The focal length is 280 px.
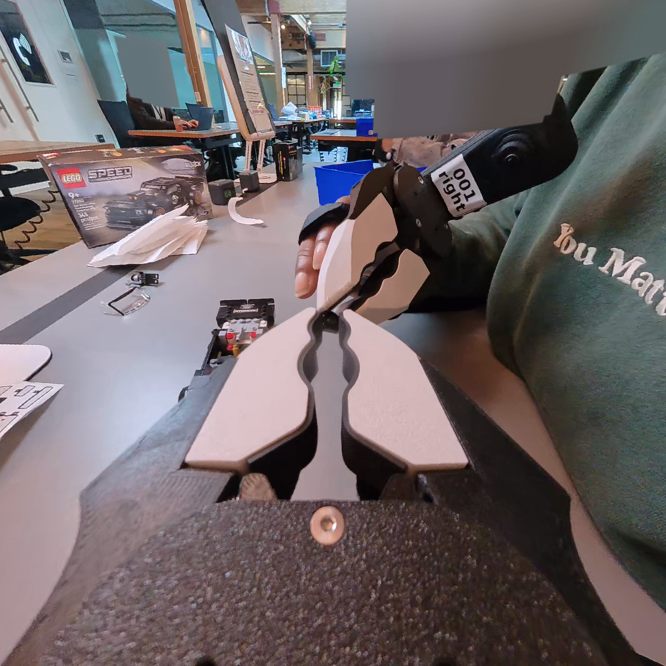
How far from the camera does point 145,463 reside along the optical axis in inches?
2.44

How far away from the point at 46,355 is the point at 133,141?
12.487ft

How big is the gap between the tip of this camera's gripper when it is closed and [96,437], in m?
0.229

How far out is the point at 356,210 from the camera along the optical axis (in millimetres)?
157

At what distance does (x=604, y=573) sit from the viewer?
16.3 centimetres

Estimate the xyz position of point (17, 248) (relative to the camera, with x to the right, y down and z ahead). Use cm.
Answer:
(-235.2, -63.3, 208.5)

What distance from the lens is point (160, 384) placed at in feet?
0.890

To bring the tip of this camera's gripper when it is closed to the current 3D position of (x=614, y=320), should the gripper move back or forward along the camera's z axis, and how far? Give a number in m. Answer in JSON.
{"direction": "forward", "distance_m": 0.033}

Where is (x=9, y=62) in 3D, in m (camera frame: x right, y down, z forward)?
(-4.104, -3.435, 3.545)

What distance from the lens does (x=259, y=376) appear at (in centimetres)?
8.7

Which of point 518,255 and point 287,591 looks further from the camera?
point 518,255

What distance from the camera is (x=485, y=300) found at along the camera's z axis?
1.290ft

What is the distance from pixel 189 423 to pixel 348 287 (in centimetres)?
9.7

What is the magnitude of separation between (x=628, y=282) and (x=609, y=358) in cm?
4.7

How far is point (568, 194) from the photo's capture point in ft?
0.729

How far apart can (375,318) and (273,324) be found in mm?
216

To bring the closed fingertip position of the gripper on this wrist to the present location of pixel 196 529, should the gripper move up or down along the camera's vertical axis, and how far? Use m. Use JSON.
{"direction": "down", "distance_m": 0.043}

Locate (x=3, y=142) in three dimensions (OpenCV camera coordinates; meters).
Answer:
(-1.983, -1.146, 1.680)

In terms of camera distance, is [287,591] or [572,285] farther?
[572,285]

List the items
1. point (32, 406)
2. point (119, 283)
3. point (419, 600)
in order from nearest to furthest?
point (419, 600) < point (32, 406) < point (119, 283)

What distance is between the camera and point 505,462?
6.4 centimetres

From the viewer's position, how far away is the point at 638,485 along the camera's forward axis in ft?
0.497

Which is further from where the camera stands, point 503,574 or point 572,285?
point 572,285

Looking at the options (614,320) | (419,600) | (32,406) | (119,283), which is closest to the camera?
(419,600)

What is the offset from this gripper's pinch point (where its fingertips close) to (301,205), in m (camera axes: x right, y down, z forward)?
(-0.091, -0.367, 0.681)

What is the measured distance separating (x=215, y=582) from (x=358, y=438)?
3.8 centimetres

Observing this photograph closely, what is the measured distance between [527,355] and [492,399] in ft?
0.173
